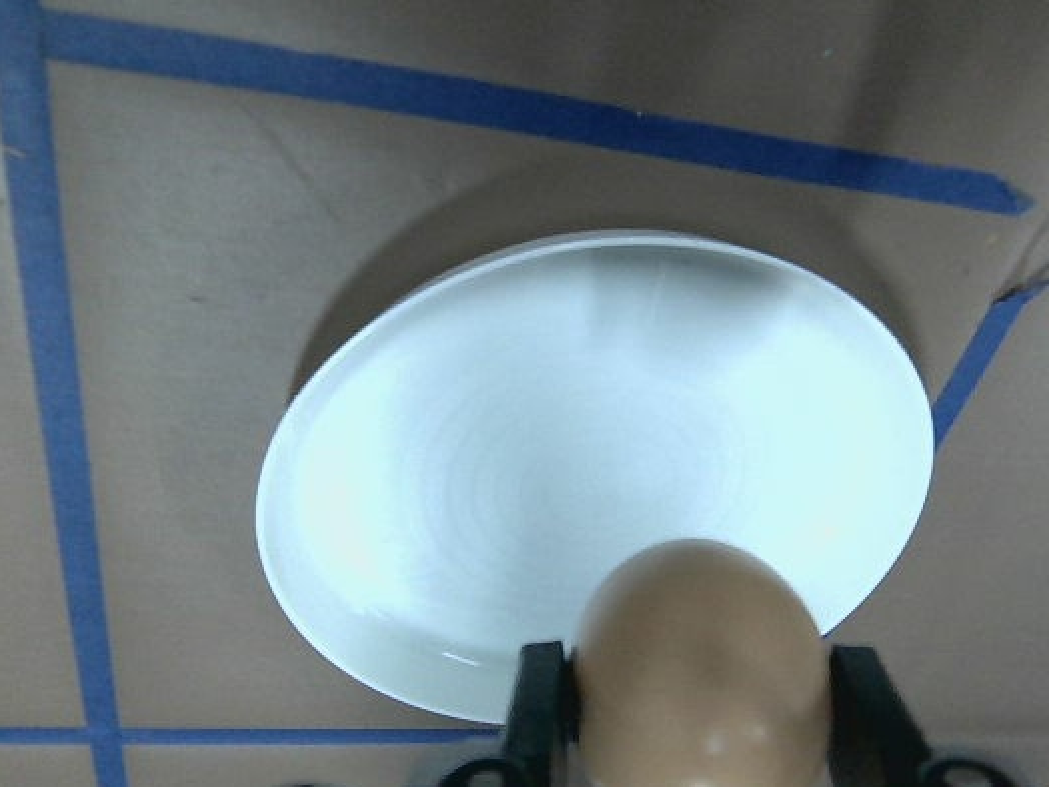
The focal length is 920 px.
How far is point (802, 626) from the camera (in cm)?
13.8
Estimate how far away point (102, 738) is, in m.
0.31
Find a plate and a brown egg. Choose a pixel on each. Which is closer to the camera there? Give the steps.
Plate: pixel (582, 400), depth ≈ 24.6 cm
Brown egg: pixel (702, 660), depth ≈ 12.8 cm
Compare the depths: 12.8 < 24.6
Closer: brown egg
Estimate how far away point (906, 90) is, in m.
0.21
